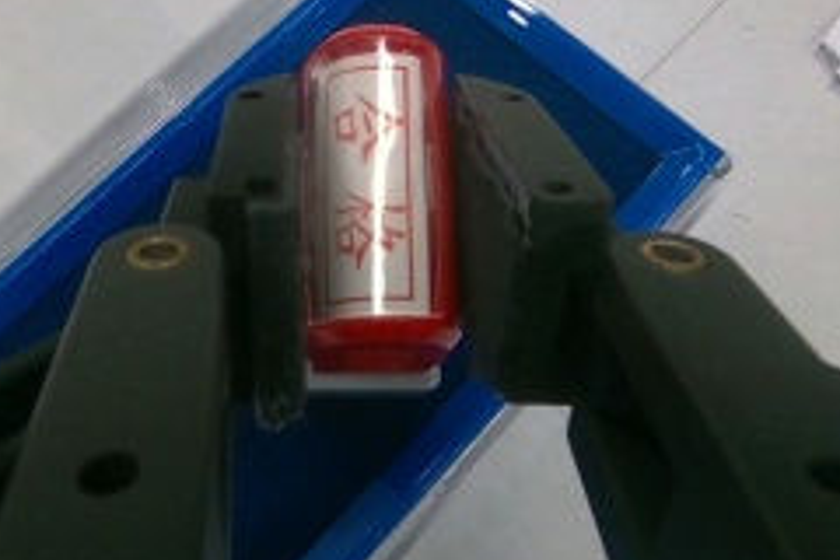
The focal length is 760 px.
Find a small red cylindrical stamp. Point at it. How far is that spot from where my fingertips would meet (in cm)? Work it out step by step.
Where the fingertips would meet: at (355, 181), depth ≈ 10.8 cm
Small red cylindrical stamp: at (376, 99), depth ≈ 10.4 cm
Ahead = object depth - fingertip depth = 10.4 - 10.8 = -0.4 cm
Right of the fingertips ≈ 0.3 cm
Down from the fingertips ≈ -1.1 cm
Straight-line distance = √(ahead² + right² + down²) = √((-0.4)² + 0.3² + (-1.1)²) = 1.2 cm
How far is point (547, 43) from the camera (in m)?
0.153
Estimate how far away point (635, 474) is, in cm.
7.4
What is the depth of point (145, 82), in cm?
17.0
